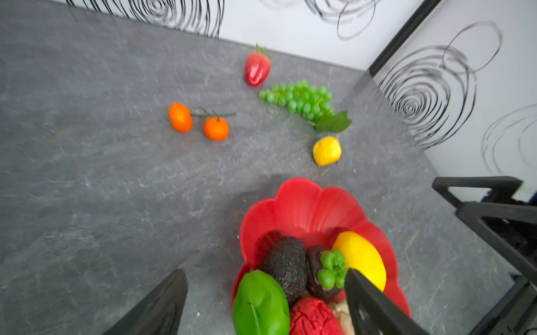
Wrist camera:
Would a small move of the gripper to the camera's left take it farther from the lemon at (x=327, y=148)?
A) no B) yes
B) yes
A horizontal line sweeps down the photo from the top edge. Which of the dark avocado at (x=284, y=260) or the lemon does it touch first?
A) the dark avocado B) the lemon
B) the lemon
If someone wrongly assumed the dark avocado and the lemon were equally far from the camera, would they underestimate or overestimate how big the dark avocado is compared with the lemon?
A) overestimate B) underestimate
A) overestimate
